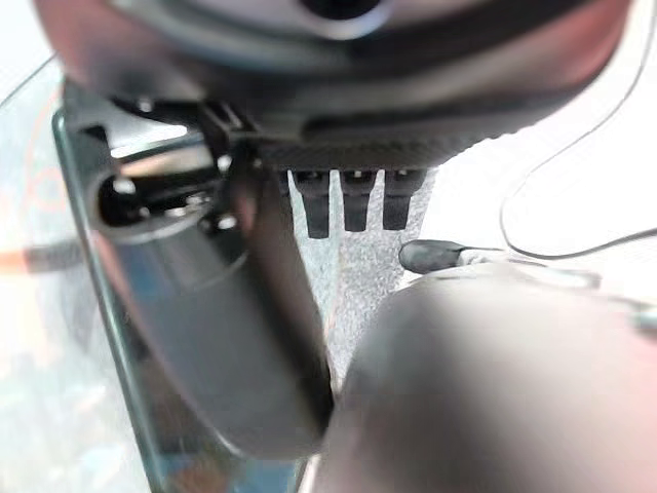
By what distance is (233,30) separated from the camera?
0.041 m

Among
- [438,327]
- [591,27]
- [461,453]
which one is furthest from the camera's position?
[438,327]

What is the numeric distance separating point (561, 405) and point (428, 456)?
36 millimetres

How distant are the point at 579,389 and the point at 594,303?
0.051 metres

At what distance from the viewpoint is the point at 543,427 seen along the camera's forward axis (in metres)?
0.073

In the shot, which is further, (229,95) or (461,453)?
(461,453)

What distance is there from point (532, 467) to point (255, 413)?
61 mm

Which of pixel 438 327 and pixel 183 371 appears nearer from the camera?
pixel 183 371

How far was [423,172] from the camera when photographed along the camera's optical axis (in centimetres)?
11.7

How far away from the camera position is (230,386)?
6.4 cm

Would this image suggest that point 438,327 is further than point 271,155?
Yes

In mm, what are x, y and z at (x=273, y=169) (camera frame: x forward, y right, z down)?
(61, -11, -17)

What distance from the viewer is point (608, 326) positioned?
0.337 ft

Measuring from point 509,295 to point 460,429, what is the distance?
6.7cm

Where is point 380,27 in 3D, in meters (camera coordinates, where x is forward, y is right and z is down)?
(0.042, 0.007, -0.031)

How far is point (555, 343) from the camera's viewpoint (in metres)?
0.098

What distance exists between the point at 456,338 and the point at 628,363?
0.046 m

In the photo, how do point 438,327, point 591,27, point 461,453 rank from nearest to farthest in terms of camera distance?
point 591,27
point 461,453
point 438,327

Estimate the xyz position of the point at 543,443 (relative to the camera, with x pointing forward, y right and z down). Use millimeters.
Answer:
(70, 49, 42)

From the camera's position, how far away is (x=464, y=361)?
94 millimetres

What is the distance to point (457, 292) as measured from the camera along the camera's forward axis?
0.128 metres

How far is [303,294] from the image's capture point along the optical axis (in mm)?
65
